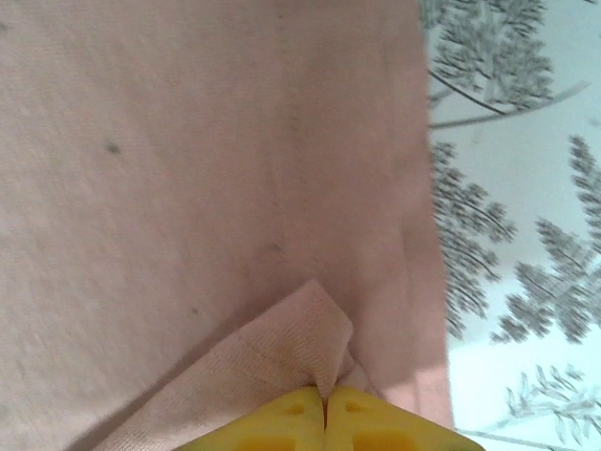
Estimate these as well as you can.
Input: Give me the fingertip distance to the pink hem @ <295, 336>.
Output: ~1.8 cm
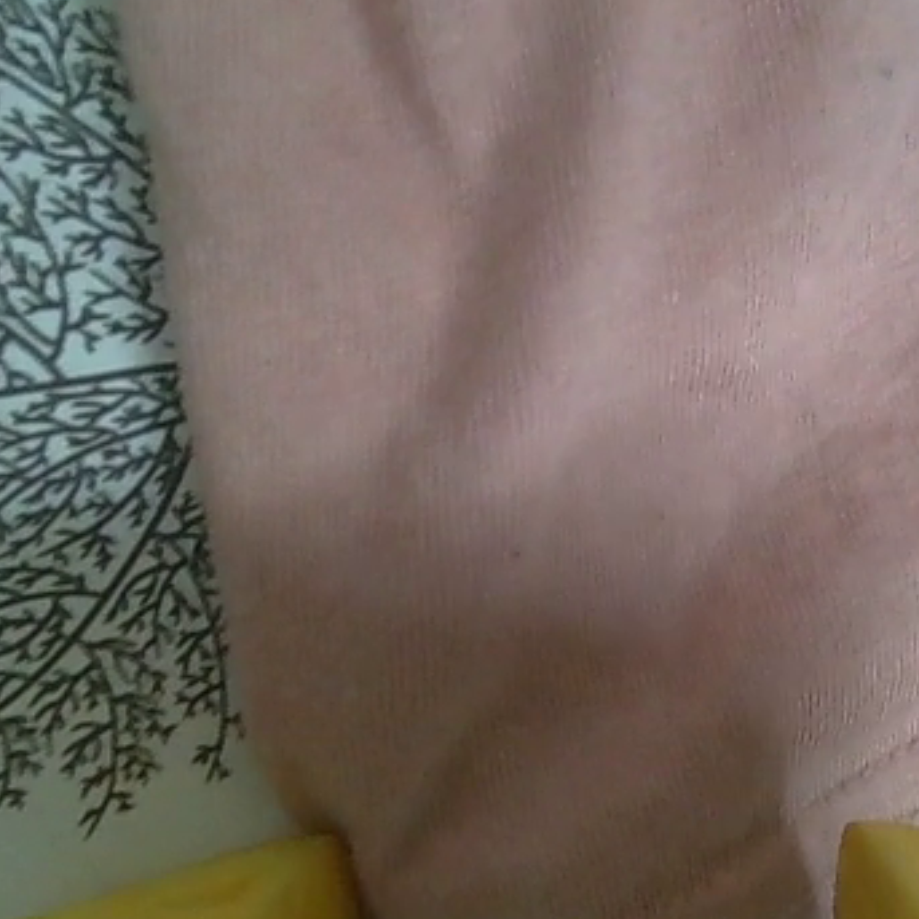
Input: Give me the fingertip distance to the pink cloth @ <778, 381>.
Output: ~4.8 cm
